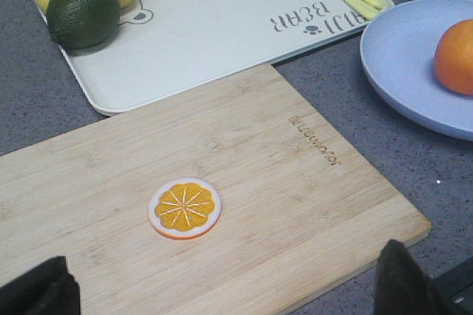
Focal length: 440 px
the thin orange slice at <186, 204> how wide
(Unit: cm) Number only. 5.6
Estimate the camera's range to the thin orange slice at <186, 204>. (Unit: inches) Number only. 13.7
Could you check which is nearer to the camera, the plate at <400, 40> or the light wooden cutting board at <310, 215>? light wooden cutting board
